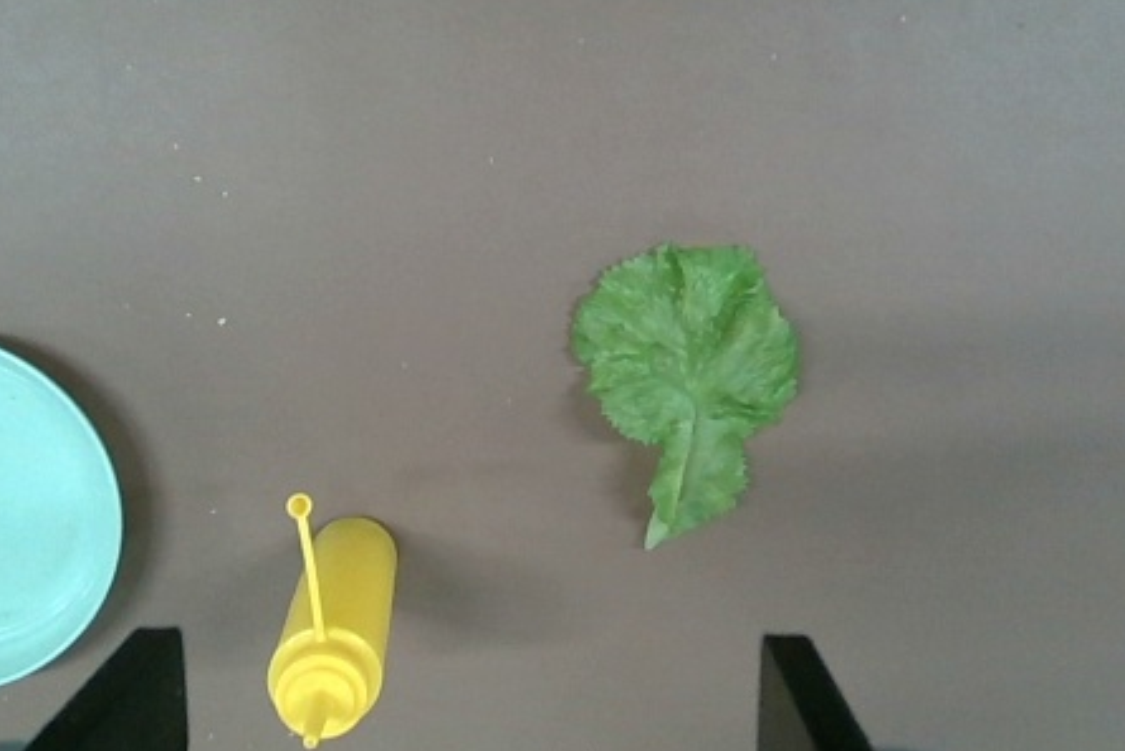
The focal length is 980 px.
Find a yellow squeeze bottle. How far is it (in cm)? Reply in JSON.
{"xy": [324, 676], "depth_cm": 39.6}
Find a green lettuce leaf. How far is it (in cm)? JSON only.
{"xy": [683, 340], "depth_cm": 53.2}
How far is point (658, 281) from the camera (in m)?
0.531
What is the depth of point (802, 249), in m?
0.537
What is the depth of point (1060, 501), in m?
0.563
